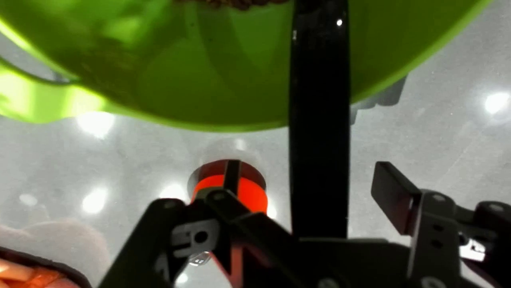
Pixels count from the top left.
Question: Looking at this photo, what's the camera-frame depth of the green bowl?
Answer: Roughly 14.6 centimetres.

